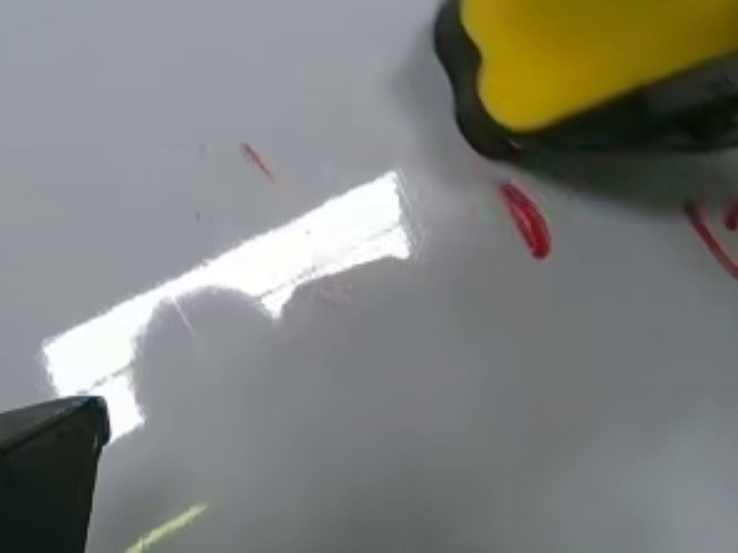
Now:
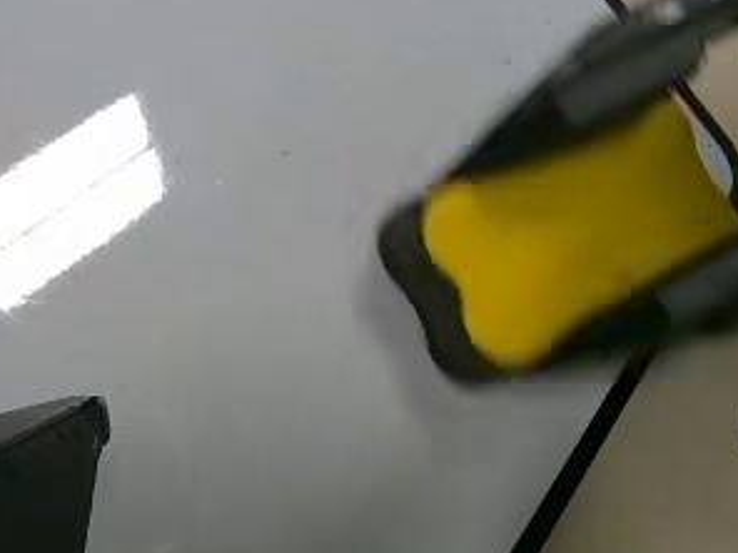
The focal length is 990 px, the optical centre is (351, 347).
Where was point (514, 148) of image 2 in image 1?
moved
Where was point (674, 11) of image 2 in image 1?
moved
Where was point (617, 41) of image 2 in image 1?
moved
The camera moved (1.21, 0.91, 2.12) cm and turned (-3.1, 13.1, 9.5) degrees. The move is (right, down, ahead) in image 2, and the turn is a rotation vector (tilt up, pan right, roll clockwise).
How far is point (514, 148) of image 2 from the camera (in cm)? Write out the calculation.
Match in image 1: it moved, so can't triangulate
Depth by eye ≈ 16.4 cm
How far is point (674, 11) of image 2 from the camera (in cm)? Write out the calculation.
Match in image 1: it moved, so can't triangulate
Depth by eye ≈ 15.8 cm
